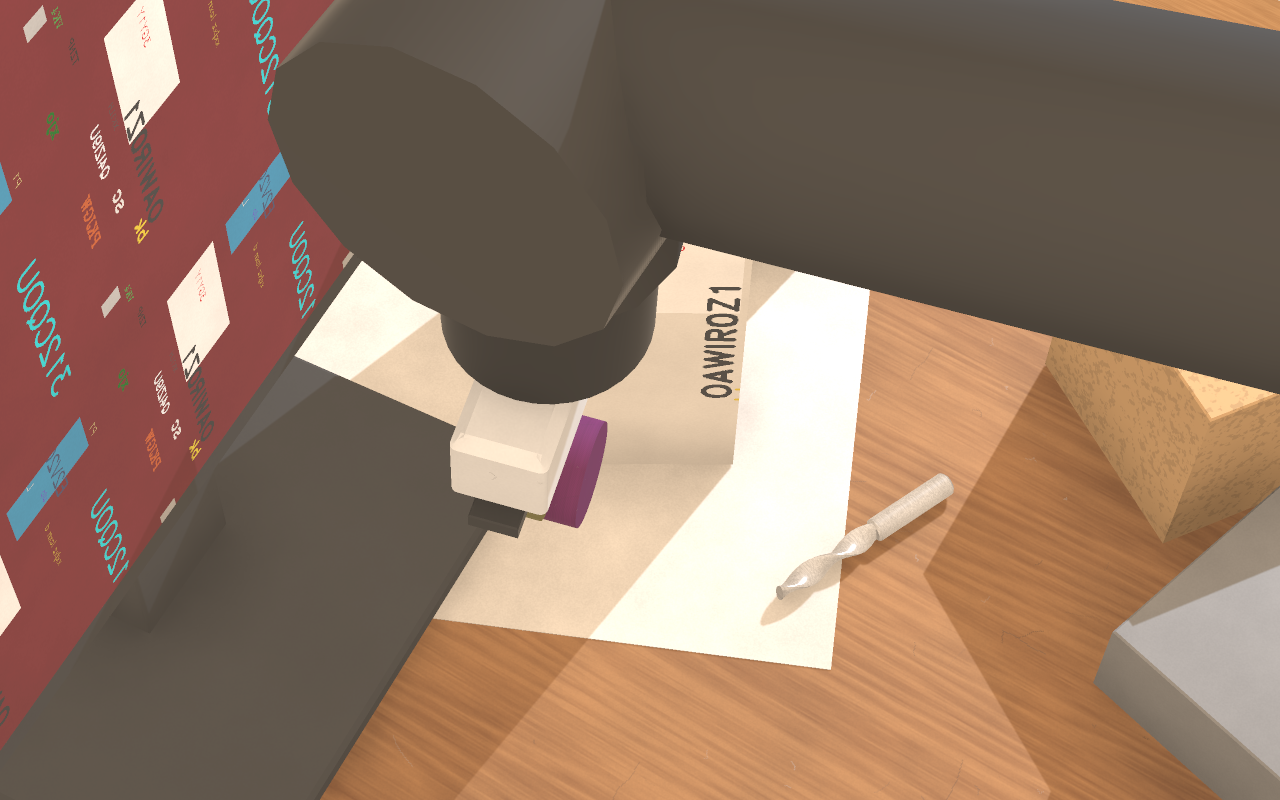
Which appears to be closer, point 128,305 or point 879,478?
point 128,305

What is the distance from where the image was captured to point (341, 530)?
96.0 centimetres

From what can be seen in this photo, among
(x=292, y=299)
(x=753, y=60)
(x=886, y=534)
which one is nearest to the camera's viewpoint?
(x=753, y=60)

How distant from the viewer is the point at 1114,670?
921 millimetres

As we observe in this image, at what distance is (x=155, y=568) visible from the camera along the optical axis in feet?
2.995

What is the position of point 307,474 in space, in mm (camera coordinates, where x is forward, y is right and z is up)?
(974, -133, -30)

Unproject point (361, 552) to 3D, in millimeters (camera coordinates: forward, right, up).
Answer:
(954, -109, -60)

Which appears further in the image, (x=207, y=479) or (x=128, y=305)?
(x=207, y=479)

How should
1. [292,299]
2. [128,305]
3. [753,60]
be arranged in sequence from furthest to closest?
[292,299], [128,305], [753,60]

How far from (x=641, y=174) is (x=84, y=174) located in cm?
21.5

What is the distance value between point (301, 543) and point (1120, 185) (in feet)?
1.654

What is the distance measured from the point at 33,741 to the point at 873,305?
1.275 feet

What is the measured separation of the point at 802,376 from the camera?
1017 mm

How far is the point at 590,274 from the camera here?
59.8 centimetres

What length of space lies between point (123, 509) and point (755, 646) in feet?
0.831

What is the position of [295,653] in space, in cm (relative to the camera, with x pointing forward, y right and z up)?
(92.9, -13.1, -9.7)

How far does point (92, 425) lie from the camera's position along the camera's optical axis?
2.601 feet

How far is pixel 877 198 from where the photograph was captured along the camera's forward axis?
0.552 metres

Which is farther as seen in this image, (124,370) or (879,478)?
(879,478)

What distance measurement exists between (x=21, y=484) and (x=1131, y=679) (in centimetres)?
41.5

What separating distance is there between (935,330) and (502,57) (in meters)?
0.493

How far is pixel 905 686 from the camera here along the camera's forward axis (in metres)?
0.938

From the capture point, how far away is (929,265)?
1.824 feet
